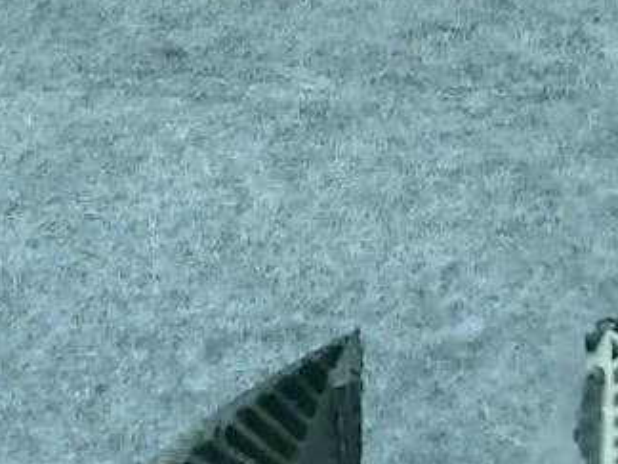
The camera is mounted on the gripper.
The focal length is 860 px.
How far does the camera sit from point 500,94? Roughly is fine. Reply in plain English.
Maybe 0.19 m.

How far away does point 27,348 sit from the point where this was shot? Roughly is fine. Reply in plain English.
0.20 m or so.

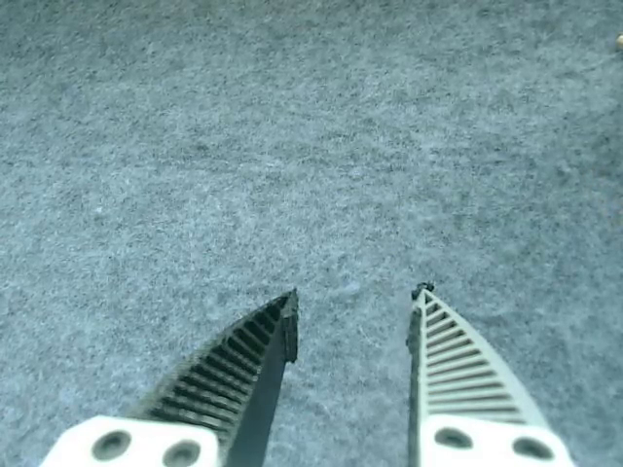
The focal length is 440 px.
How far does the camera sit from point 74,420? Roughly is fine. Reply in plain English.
Maybe 0.17 m.

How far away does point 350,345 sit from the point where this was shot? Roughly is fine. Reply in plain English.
0.16 m or so.

